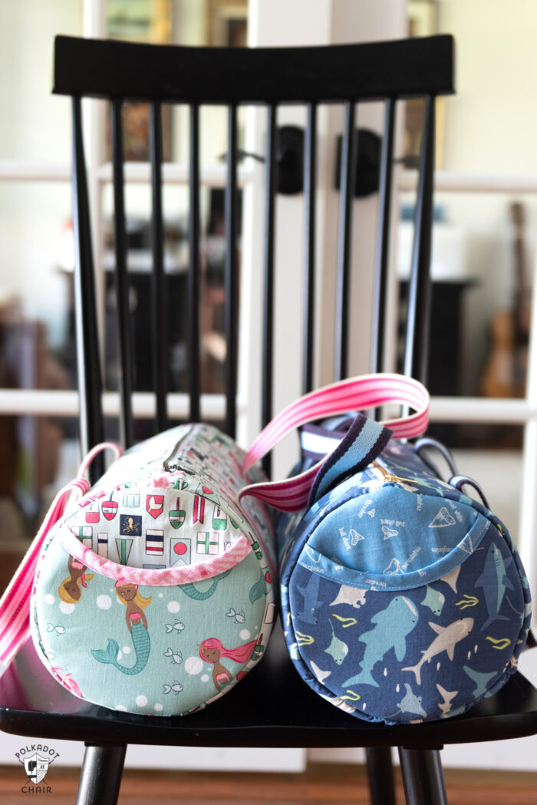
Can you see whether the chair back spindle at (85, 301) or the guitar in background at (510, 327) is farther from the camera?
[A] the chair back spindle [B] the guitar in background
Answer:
[B] the guitar in background
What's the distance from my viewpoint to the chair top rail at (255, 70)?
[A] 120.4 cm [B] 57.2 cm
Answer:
[A] 120.4 cm
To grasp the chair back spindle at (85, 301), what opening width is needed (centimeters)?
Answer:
2.1 cm
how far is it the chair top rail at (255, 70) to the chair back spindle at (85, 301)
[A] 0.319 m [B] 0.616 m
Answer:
[A] 0.319 m
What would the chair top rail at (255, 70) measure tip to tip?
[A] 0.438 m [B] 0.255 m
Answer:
[A] 0.438 m
